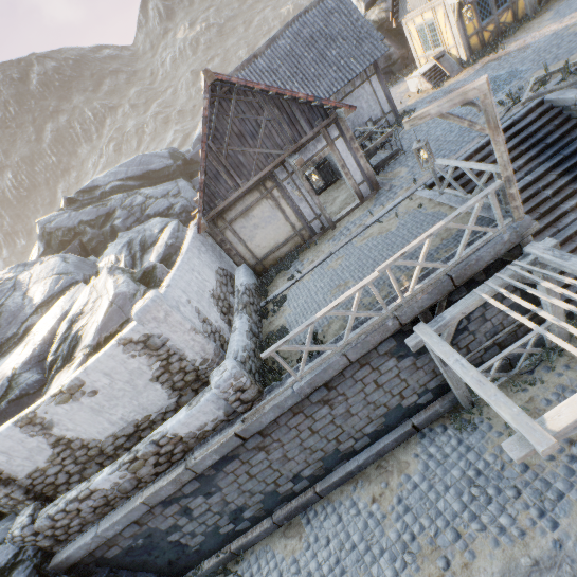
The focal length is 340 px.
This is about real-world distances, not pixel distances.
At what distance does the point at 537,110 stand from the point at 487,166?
5.38 meters

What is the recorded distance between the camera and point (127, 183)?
92.1ft

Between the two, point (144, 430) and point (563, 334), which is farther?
point (144, 430)

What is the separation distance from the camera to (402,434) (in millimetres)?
8389

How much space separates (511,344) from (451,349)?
11.0 feet

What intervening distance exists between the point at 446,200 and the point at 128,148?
76175mm

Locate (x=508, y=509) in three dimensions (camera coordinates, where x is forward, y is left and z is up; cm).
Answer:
(628, -439, -442)

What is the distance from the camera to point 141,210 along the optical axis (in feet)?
83.7

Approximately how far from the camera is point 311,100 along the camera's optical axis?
1008cm

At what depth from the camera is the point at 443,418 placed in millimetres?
8376

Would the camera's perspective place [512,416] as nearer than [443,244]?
Yes

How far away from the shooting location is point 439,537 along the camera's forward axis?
663 centimetres

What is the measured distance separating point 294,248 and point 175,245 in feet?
29.9

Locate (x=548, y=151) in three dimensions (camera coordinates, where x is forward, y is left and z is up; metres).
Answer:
(9.77, -7.62, 3.96)

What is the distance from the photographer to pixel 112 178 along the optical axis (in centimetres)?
2845

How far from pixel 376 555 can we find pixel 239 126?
11809mm

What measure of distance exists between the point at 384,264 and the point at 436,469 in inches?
199

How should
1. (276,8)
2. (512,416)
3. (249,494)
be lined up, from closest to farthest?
(512,416)
(249,494)
(276,8)

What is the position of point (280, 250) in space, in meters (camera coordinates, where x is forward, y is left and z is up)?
(12.70, 0.28, 1.37)

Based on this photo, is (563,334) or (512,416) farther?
(563,334)

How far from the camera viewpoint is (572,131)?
9.79 m

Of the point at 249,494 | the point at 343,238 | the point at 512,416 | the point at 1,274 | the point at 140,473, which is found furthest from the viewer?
the point at 1,274

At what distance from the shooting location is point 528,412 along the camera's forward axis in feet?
24.0
